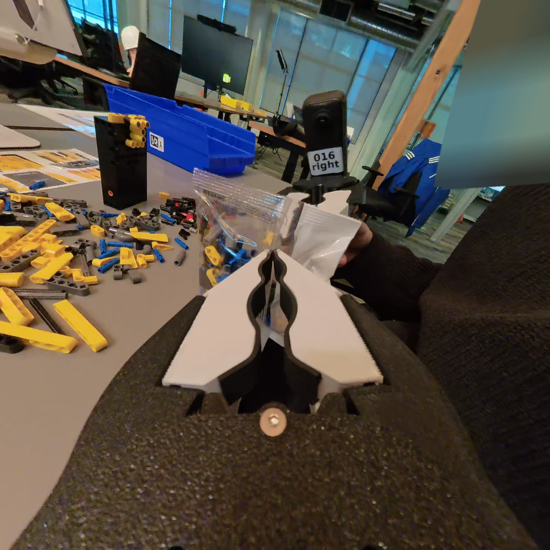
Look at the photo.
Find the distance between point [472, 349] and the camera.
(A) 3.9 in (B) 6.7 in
(B)
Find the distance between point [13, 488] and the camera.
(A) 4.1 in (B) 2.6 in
(A)
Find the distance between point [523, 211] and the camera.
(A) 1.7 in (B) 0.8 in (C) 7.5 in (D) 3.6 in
(C)
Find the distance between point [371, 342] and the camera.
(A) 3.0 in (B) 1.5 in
(A)
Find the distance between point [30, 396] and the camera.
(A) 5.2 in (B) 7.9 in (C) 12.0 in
(A)
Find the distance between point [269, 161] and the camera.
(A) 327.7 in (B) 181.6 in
(B)
